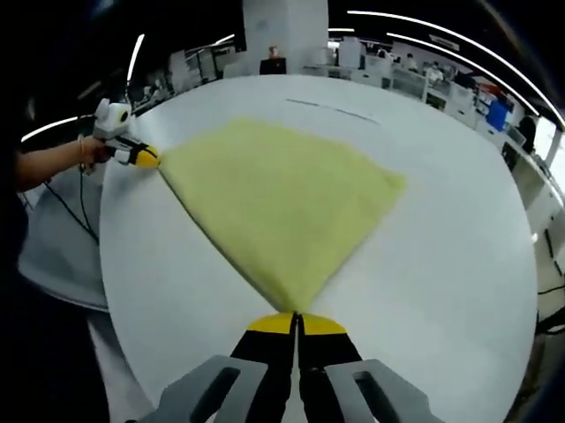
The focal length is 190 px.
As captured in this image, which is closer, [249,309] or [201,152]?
[249,309]

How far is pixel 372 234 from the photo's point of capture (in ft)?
0.539

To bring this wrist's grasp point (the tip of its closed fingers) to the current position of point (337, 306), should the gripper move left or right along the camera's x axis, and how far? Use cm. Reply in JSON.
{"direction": "right", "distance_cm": 2.2}

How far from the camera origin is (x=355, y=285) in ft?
0.448

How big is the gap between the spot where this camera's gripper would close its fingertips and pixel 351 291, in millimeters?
35

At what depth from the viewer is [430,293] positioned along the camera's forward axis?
123 mm

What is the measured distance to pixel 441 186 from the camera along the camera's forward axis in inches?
8.11

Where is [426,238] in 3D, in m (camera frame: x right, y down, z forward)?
(0.137, 0.012, 0.157)

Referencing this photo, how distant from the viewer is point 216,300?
133 millimetres

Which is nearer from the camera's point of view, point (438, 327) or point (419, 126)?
point (438, 327)

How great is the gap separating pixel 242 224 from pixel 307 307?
0.098 meters

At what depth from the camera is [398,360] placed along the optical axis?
0.095 m

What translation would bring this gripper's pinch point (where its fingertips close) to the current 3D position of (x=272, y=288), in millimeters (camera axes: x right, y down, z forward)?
(-27, -8, 10)

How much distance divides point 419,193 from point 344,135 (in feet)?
0.544

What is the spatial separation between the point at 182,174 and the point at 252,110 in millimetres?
288

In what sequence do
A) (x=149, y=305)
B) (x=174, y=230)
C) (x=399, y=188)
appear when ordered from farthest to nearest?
(x=399, y=188), (x=174, y=230), (x=149, y=305)

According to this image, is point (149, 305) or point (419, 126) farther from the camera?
point (419, 126)

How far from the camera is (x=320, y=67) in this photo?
2.006m

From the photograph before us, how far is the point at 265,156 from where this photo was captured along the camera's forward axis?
9.76 inches

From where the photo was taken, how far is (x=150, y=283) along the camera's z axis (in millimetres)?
141

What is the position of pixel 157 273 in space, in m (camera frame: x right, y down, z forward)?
(-0.136, 0.047, 0.148)

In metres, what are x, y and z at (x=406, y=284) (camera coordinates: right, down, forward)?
(0.095, 0.048, 0.131)

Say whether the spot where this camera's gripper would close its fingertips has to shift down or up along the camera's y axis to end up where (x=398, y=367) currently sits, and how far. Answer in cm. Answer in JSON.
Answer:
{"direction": "down", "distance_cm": 4.8}

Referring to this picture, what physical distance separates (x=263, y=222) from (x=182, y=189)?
14.1 cm

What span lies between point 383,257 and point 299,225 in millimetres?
81

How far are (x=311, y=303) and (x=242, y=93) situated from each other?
783mm

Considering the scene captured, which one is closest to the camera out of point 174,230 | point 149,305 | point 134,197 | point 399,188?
point 149,305
